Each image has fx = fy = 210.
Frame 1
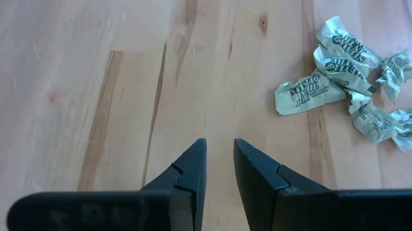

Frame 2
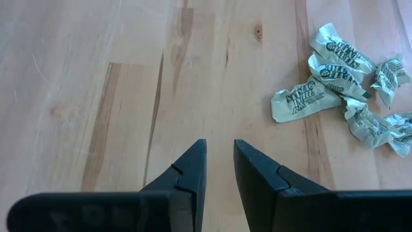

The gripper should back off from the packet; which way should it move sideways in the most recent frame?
left

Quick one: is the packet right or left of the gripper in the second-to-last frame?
right

